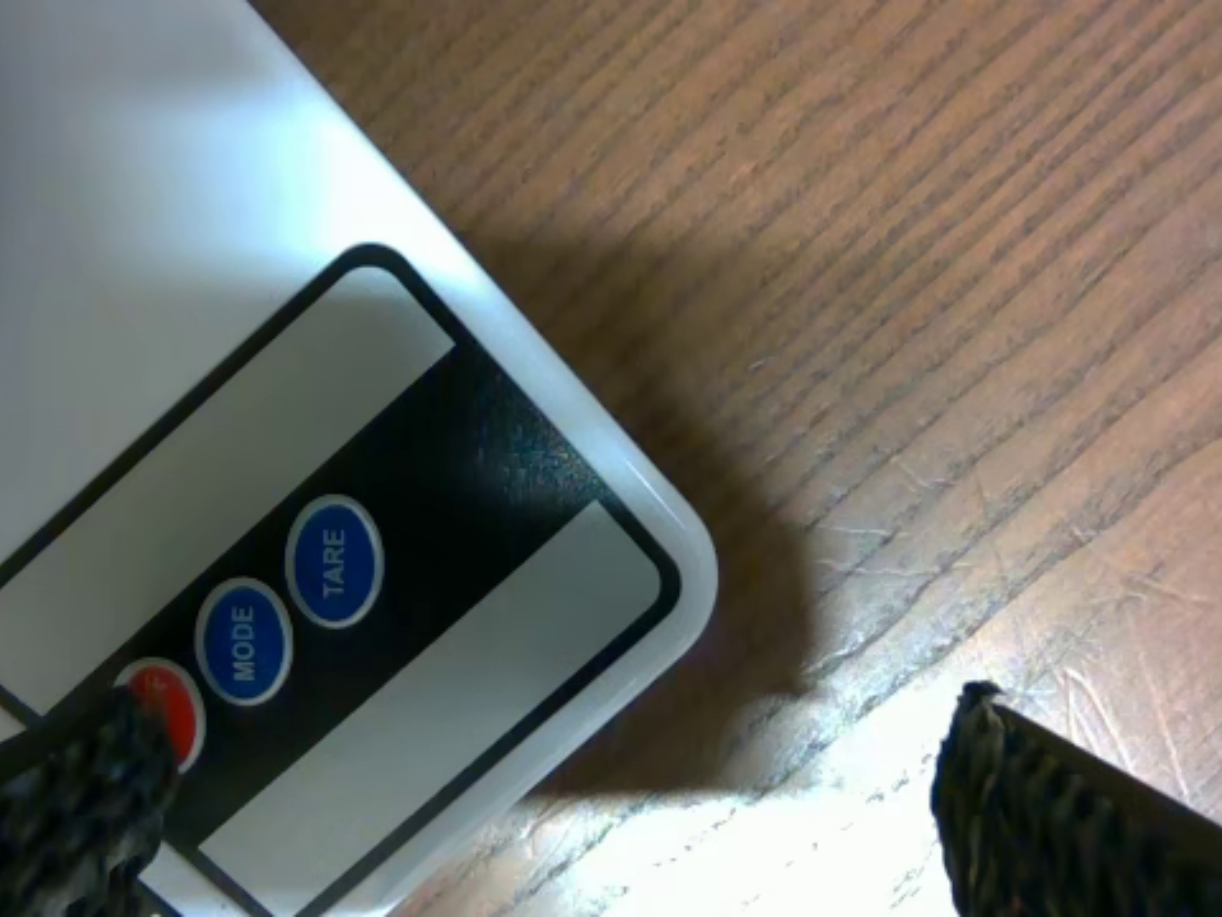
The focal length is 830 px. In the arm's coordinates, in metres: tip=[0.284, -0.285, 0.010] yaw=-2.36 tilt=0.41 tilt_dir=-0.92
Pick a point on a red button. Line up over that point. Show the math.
Red button: pixel (169, 714)
Spot straight below the gripper: (551, 732)
Offset right in the image ≈ -0.045 m
Offset up in the image ≈ 0.003 m
Image right, in the arm's axes = (cos(yaw), sin(yaw)) = (cos(-2.36), sin(-2.36)) = (-0.710, -0.704)
Image up, in the arm's axes = (-sin(yaw), cos(yaw)) = (0.704, -0.710)
Move = offset right × image right + offset up × image up = -0.045 × (-0.710, -0.704) + 0.003 × (0.704, -0.710) = (0.034, 0.030) m
Goal = tip + move = (0.284, -0.285) + (0.034, 0.030) = (0.318, -0.255) m
Distance to move = √(0.034² + 0.030²) = 0.045 m
Lined up to begin with (within 0.02 m)? 0.045 ≥ 0.02, so no
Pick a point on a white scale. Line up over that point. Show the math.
White scale: pixel (123, 304)
Spot straight below the gripper: (551, 732)
Offset right in the image ≈ -0.046 m
Offset up in the image ≈ 0.050 m
Image right, in the arm's axes = (cos(yaw), sin(yaw)) = (cos(-2.36), sin(-2.36)) = (-0.710, -0.704)
Image up, in the arm's axes = (-sin(yaw), cos(yaw)) = (0.704, -0.710)
Move = offset right × image right + offset up × image up = -0.046 × (-0.710, -0.704) + 0.050 × (0.704, -0.710) = (0.068, -0.003) m
Goal = tip + move = (0.284, -0.285) + (0.068, -0.003) = (0.352, -0.288) m
Distance to move = √(0.068² + (-0.003)²) = 0.068 m
Lined up to begin with (within 0.02 m)? 0.068 ≥ 0.02, so no
